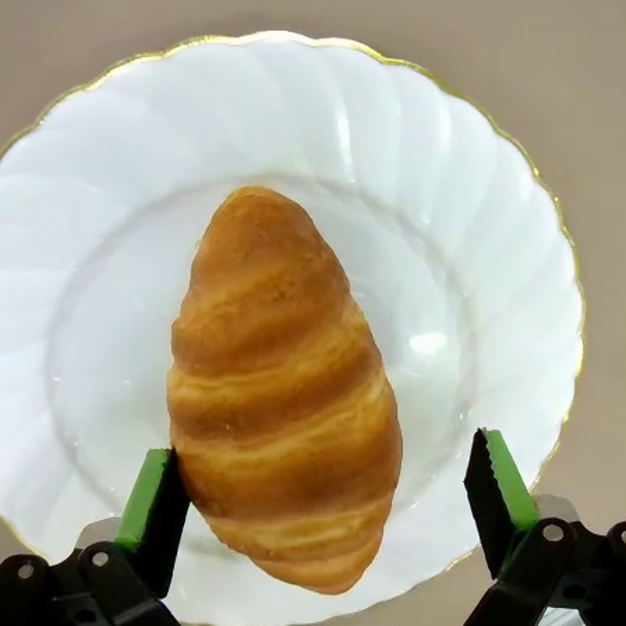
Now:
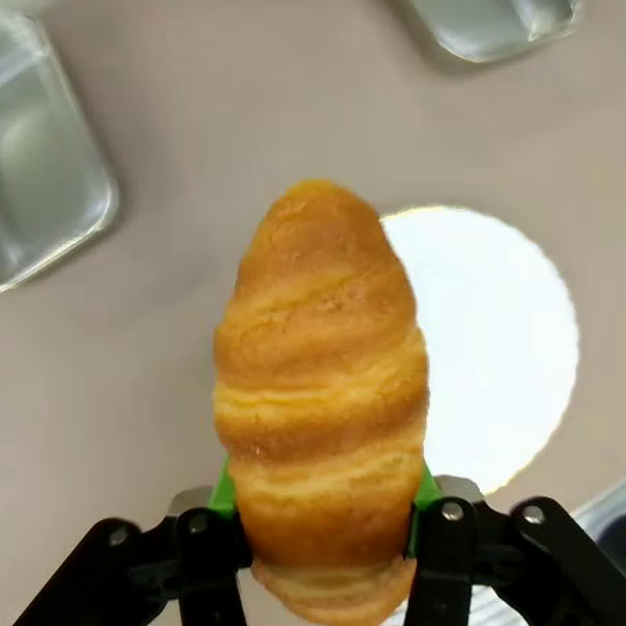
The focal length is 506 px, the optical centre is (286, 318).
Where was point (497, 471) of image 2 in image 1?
[416, 563]
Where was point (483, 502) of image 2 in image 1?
on the gripper
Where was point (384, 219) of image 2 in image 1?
[46, 105]
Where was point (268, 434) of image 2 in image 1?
moved
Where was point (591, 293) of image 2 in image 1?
[606, 205]
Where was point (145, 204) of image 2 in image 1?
out of view
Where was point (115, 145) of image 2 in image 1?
out of view
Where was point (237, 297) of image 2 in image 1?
moved
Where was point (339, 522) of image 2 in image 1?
moved
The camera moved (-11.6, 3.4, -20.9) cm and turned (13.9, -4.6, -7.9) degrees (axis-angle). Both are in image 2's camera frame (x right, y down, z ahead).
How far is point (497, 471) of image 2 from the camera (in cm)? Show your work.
In image 1: (416, 563)
Lens distortion: too large to triangulate
Depth by eye ≈ 36.9 cm
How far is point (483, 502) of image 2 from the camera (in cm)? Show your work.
In image 1: it moves with the camera, so can't triangulate
Depth by eye ≈ 10.8 cm
